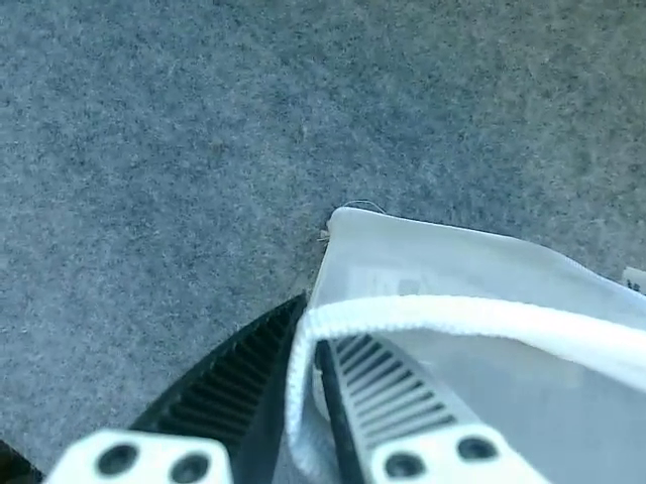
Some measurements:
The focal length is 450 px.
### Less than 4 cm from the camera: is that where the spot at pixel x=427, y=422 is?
No.

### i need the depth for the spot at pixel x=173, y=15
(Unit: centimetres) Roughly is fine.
About 28 cm.

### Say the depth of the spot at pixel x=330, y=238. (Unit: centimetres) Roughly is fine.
About 27 cm.

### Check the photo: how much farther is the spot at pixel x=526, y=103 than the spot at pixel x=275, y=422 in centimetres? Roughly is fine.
About 19 cm.

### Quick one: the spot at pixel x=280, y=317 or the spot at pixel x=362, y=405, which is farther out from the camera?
The spot at pixel x=280, y=317.

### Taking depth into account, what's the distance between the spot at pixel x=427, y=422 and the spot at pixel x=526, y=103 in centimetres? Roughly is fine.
About 26 cm.

